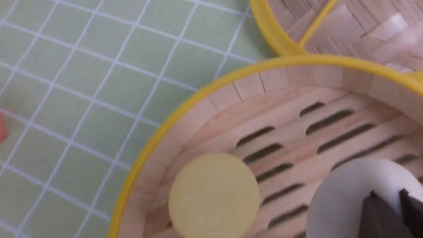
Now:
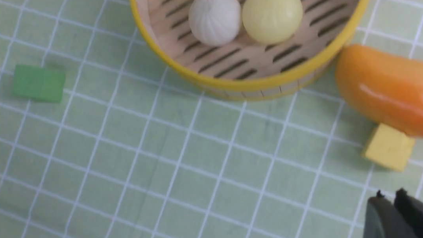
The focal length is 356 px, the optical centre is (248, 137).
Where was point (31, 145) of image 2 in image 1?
out of view
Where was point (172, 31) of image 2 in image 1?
out of view
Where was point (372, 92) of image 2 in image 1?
out of view
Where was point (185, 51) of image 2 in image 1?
out of view
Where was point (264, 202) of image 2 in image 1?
out of view
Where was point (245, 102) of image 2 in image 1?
out of view
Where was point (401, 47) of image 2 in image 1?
out of view
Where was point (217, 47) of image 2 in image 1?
out of view
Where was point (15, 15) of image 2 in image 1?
out of view
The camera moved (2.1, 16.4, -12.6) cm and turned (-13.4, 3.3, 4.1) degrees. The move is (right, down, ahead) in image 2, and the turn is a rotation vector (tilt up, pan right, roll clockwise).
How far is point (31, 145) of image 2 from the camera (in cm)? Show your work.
Same point in image 1: out of view, so can't triangulate
Depth by eye ≈ 42.5 cm
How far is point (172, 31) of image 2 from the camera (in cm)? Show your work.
Same point in image 1: out of view, so can't triangulate
Depth by eye ≈ 36.4 cm
